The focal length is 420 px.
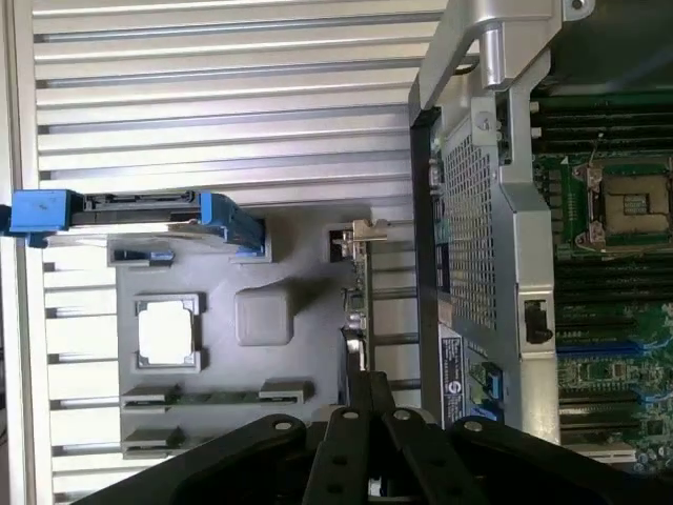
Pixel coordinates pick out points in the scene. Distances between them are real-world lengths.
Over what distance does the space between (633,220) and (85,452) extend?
50.3 centimetres

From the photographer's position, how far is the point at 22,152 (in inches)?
14.20

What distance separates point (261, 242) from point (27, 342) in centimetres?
23.9

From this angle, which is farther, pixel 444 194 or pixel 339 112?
pixel 339 112

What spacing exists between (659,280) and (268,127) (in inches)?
13.70

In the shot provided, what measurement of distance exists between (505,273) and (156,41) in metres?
0.35

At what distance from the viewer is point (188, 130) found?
0.36 m

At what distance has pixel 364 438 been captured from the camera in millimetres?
95

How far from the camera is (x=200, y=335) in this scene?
349mm

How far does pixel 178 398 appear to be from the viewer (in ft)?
1.11

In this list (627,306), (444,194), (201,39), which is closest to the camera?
(444,194)

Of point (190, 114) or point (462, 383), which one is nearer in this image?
point (462, 383)

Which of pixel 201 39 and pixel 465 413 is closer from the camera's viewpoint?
pixel 465 413

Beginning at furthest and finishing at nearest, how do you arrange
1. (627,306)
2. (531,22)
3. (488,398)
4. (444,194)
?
(627,306), (444,194), (488,398), (531,22)

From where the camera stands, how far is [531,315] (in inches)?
7.28

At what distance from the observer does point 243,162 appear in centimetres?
36.0

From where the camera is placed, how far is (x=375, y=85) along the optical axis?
358 mm

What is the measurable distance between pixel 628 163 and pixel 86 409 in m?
0.50

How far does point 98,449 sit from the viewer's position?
0.36 m

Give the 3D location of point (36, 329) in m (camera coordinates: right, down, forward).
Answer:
(-0.262, 0.064, 0.359)

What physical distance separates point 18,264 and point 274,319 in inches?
11.44

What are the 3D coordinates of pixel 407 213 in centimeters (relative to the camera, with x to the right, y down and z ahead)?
(6.2, -3.8, 35.7)

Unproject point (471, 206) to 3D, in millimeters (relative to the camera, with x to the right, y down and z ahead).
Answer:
(81, -30, 246)
